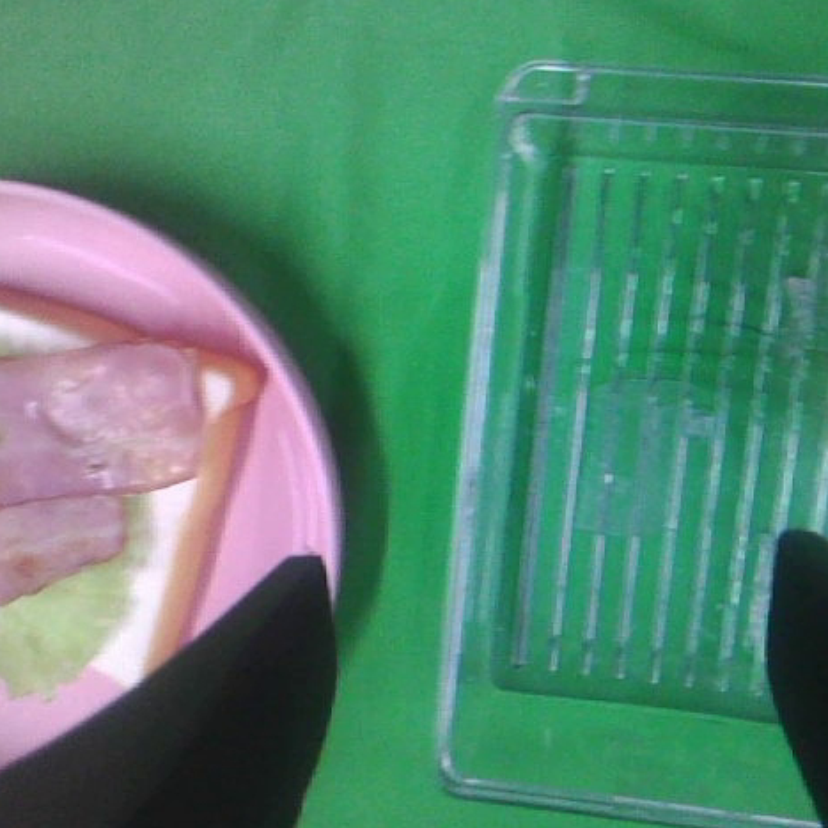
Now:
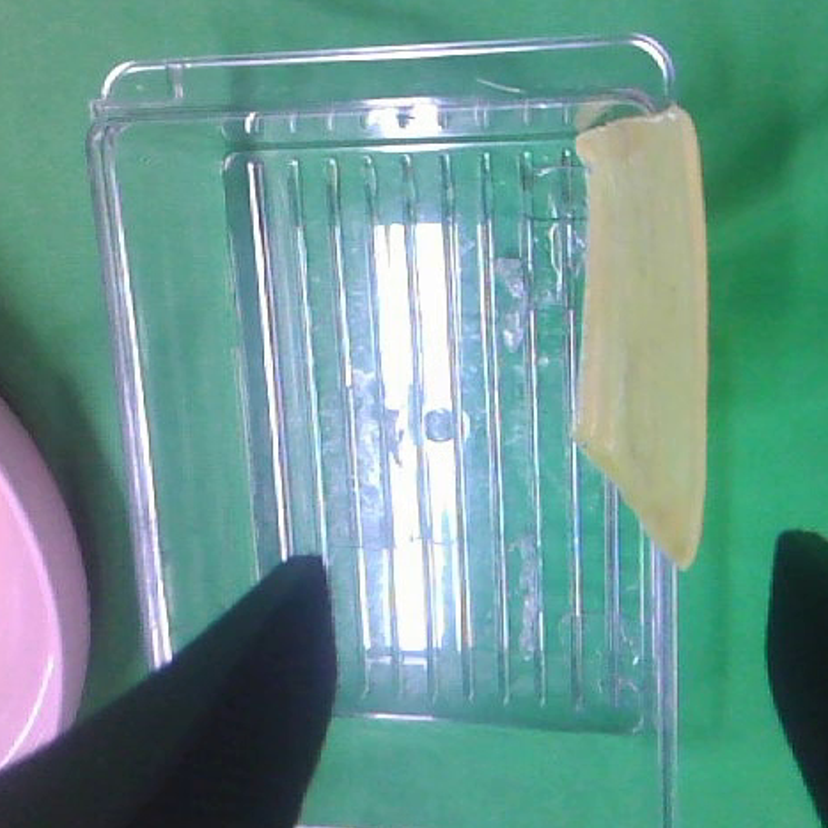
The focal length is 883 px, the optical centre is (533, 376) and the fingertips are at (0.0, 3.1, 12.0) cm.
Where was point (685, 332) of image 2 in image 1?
out of view
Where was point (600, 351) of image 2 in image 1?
out of view
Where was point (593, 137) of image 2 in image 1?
out of view
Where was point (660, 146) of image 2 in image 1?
out of view
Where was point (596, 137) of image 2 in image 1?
out of view
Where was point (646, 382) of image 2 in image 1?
out of view
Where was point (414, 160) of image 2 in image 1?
[726, 180]
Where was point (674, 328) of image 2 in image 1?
out of view
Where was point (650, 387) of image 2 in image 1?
out of view
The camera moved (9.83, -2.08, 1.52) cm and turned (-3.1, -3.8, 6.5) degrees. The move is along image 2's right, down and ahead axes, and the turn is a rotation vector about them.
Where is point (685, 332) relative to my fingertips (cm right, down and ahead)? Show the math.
Same point in image 1: out of view, so can't triangulate
Estimated depth ≈ 18.0 cm
Right of the camera = (x - centre x) · depth / focal length = (685 - 533) · 18.0 / 883 = 3.1 cm
Down from the camera = (y - centre y) · depth / focal length = (332 - 376) · 18.0 / 883 = -0.9 cm
From the fingertips = (right, down, depth) - fingertips = (3.1, -0.9, 18.0) - (0.0, 3.1, 12.0) = (3.1, -4.0, 6.0) cm
Between the fingers? no
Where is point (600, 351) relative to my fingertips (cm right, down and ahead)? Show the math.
Same point in image 1: out of view, so can't triangulate
Estimated depth ≈ 22.6 cm
Right of the camera = (x - centre x) · depth / focal length = (600 - 533) · 22.6 / 883 = 1.7 cm
Down from the camera = (y - centre y) · depth / focal length = (351 - 376) · 22.6 / 883 = -0.6 cm
From the fingertips = (right, down, depth) - fingertips = (1.7, -0.6, 22.6) - (0.0, 3.1, 12.0) = (1.7, -3.7, 10.6) cm
Between the fingers? no
